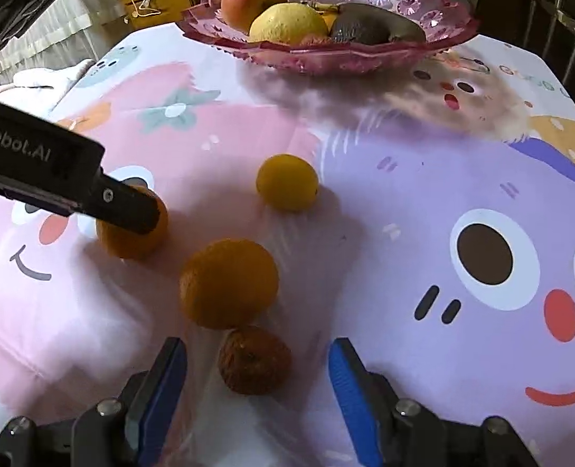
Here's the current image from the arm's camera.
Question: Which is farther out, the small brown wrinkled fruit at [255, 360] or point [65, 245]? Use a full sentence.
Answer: Of the small brown wrinkled fruit at [255, 360] and point [65, 245], the camera is farther from point [65, 245].

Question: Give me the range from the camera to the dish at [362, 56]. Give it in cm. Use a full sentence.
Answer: The z-distance from the camera to the dish at [362, 56] is 17.9 centimetres.

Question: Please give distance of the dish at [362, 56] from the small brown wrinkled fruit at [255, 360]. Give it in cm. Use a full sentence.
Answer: The direct distance between the dish at [362, 56] and the small brown wrinkled fruit at [255, 360] works out to 18.4 centimetres.

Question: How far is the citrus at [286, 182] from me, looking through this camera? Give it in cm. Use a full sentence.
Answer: The estimated depth of the citrus at [286, 182] from the camera is 17.0 centimetres.

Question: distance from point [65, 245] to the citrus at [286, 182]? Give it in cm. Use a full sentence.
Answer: The actual distance between point [65, 245] and the citrus at [286, 182] is close to 16.7 centimetres.

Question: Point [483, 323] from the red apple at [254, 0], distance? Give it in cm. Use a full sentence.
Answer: distance from point [483, 323] to the red apple at [254, 0] is roughly 30.0 centimetres

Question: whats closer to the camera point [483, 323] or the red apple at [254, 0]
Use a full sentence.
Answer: From the camera's viewpoint, the closer of point [483, 323] and the red apple at [254, 0] is point [483, 323].

